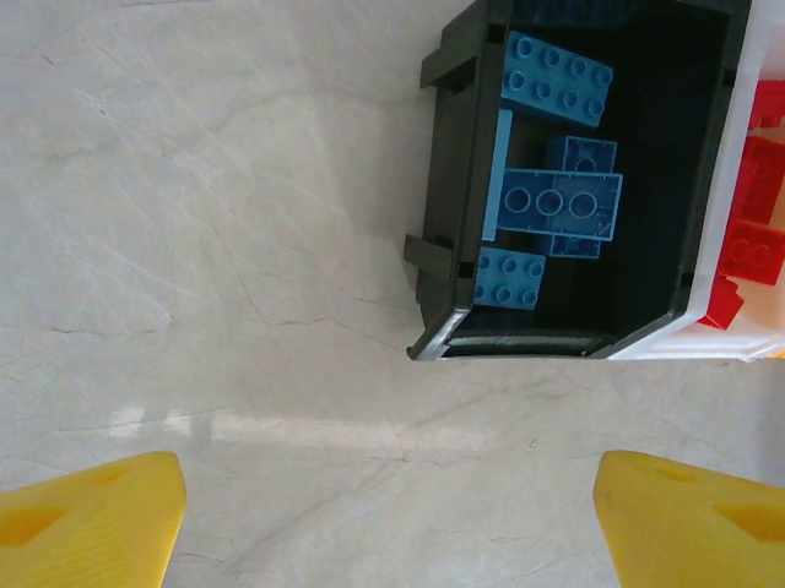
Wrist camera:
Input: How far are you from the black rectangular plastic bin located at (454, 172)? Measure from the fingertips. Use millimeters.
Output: 151mm
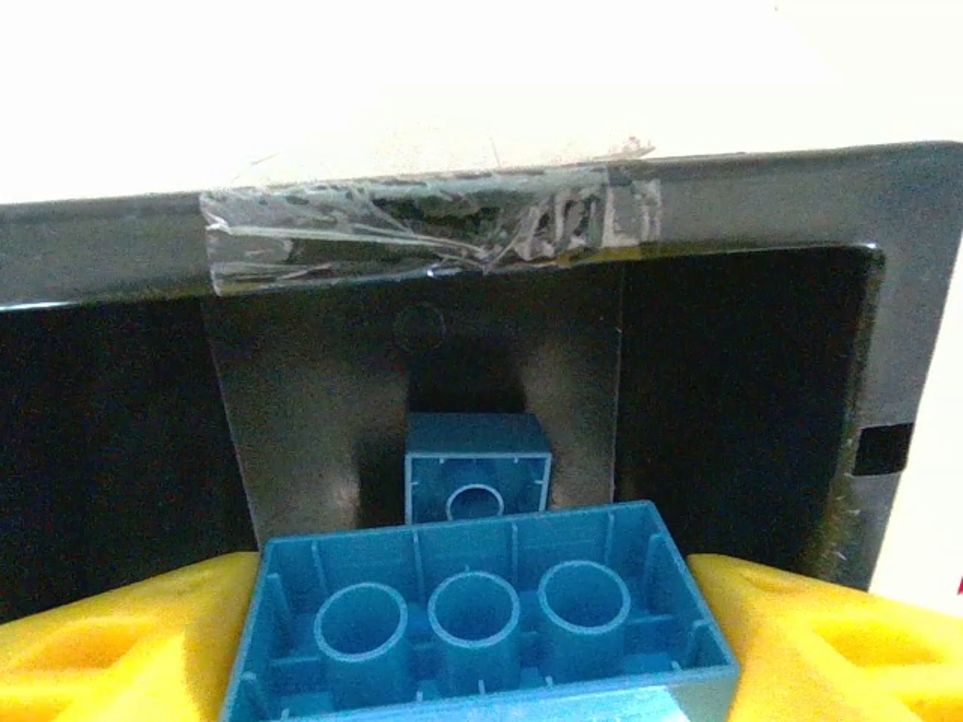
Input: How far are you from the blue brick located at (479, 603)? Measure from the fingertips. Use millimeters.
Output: 5mm
